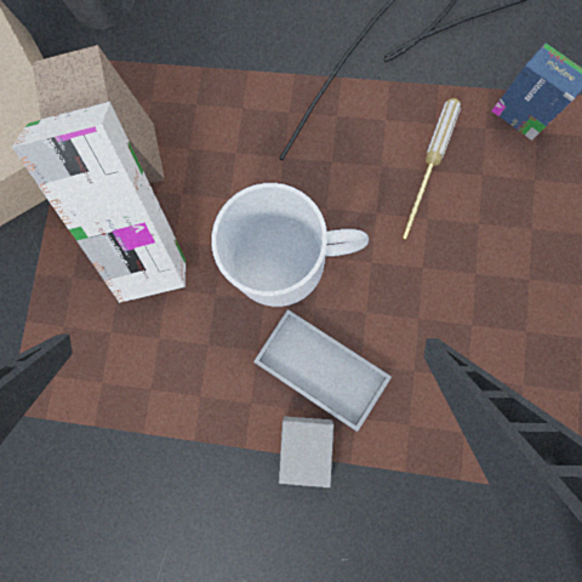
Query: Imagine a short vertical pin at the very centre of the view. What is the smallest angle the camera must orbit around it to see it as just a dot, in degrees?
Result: 8
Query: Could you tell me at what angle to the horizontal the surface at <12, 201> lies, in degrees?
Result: 90
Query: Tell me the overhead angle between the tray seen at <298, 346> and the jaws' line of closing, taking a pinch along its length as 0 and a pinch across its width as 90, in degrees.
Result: 33
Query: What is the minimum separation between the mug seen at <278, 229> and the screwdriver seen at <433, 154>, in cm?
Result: 4.7
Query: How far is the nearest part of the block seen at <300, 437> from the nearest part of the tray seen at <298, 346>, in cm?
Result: 0.5
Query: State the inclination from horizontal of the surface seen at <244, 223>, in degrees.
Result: 89
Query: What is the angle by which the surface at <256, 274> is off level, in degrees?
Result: 0
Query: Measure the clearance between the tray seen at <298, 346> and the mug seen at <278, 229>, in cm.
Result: 0.6
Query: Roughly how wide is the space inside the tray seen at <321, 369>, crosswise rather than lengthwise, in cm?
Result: 5.0
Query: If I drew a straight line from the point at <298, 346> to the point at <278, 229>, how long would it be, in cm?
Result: 11.3
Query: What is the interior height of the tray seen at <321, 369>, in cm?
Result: 1.0
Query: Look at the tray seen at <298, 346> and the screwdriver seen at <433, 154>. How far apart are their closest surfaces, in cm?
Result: 11.5
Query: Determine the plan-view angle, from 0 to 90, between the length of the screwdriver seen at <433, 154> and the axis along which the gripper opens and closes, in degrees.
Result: 69
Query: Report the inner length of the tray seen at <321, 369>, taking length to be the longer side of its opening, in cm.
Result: 10.4
